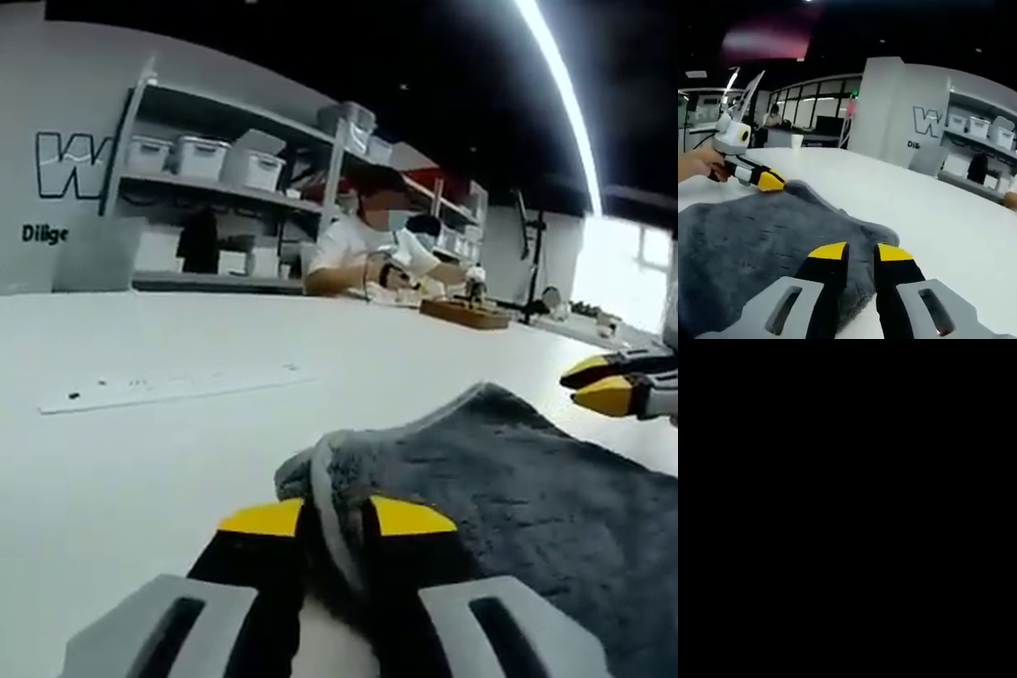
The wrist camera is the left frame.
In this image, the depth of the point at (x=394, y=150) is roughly 380 cm.
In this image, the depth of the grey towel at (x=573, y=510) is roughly 14 cm.
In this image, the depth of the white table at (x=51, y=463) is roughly 13 cm.
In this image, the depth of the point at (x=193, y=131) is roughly 202 cm.
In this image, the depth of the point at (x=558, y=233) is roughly 478 cm.
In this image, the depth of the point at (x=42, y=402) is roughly 19 cm.
